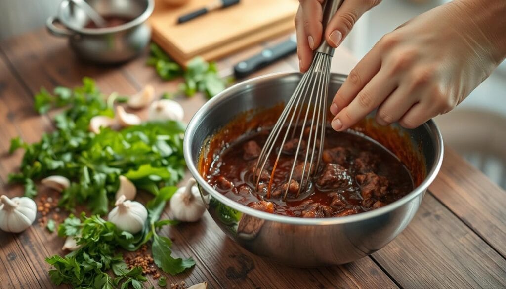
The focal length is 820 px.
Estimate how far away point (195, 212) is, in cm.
90.9
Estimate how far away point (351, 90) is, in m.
0.831
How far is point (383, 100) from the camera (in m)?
0.811
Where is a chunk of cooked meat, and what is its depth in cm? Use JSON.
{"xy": [333, 177], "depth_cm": 88.2}
